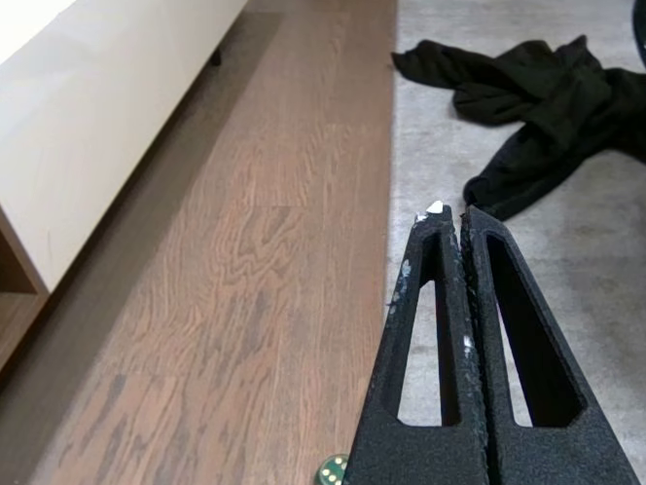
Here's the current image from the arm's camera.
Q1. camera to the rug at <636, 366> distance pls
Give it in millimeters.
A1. Close to 854 mm.

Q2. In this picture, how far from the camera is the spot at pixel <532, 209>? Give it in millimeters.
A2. Roughly 1133 mm.

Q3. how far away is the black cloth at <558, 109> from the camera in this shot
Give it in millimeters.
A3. Approximately 1219 mm.

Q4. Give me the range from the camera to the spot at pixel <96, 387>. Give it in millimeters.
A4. Looks like 951 mm.

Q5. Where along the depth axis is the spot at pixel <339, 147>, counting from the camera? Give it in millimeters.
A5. The camera is 1366 mm from the spot at pixel <339, 147>.

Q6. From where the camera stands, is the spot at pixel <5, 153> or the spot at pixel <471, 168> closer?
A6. The spot at pixel <5, 153>, it seems.

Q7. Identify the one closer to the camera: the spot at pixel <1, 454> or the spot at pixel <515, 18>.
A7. The spot at pixel <1, 454> is nearer.

